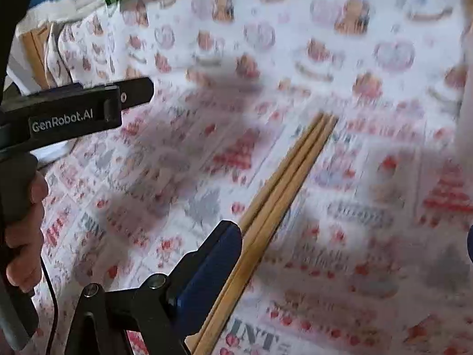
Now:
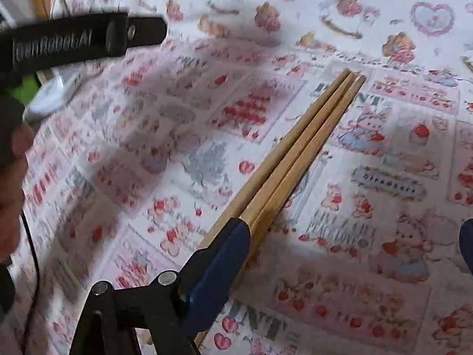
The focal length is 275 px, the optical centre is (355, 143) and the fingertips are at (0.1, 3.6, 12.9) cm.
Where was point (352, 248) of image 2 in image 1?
[329, 272]
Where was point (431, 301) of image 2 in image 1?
[400, 312]
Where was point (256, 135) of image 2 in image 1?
[244, 179]
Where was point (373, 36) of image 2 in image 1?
[342, 78]
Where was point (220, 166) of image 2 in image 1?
[215, 208]
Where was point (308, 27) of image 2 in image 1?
[284, 74]
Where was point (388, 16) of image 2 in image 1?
[353, 58]
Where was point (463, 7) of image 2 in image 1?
[422, 42]
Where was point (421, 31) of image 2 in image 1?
[385, 70]
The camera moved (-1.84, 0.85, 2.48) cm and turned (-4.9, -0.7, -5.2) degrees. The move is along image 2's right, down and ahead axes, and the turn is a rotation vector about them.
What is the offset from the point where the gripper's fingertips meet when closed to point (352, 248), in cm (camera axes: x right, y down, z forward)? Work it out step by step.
Match in image 1: (329, 272)
Lens distortion: too large to triangulate
Depth by eye ≈ 13.3 cm
Right of the camera ≈ -0.1 cm
Down from the camera ≈ 5.3 cm
From the fingertips = (right, down, depth) - fingertips = (-0.1, 5.3, 13.3) - (0.1, 3.6, 12.9) = (-0.2, 1.7, 0.4) cm
Between the fingers? maybe
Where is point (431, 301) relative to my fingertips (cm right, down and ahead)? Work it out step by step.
Match in image 1: (400, 312)
Lens distortion: too large to triangulate
Depth by eye ≈ 11.5 cm
Right of the camera ≈ 3.7 cm
Down from the camera ≈ 7.7 cm
From the fingertips = (right, down, depth) - fingertips = (3.7, 7.7, 11.5) - (0.1, 3.6, 12.9) = (3.6, 4.1, -1.4) cm
Between the fingers? no
